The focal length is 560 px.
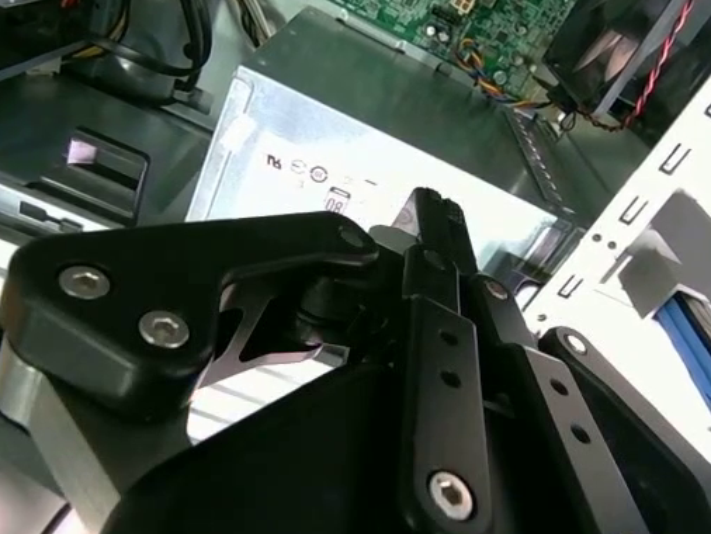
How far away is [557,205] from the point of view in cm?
22.2

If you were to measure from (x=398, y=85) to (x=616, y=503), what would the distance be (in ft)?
0.76

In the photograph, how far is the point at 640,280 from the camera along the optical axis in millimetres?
387

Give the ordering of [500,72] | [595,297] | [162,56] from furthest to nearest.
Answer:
[595,297] > [162,56] > [500,72]

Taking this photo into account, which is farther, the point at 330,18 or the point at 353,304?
the point at 330,18

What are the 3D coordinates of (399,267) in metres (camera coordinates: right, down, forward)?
(0.010, 0.000, 0.120)

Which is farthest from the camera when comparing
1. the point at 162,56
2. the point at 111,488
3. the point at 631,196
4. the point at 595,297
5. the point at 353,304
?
the point at 595,297

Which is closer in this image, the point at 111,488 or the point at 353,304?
the point at 111,488

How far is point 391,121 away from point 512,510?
6.58 inches

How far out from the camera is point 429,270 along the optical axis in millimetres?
117

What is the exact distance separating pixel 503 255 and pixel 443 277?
0.11 meters

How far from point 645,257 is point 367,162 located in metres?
0.28

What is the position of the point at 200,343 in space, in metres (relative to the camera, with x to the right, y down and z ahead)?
(-0.020, 0.010, 0.075)

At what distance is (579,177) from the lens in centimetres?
24.9

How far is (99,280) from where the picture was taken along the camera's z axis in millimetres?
78

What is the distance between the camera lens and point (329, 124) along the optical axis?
0.20 m

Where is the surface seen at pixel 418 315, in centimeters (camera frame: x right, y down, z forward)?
(1.1, 0.8, 9.3)

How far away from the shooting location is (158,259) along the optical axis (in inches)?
3.42

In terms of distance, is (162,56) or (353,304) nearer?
(353,304)

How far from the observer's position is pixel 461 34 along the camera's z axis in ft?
1.01

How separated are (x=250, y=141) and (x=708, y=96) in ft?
0.51

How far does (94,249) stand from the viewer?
0.08m

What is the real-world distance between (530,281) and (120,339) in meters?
0.17
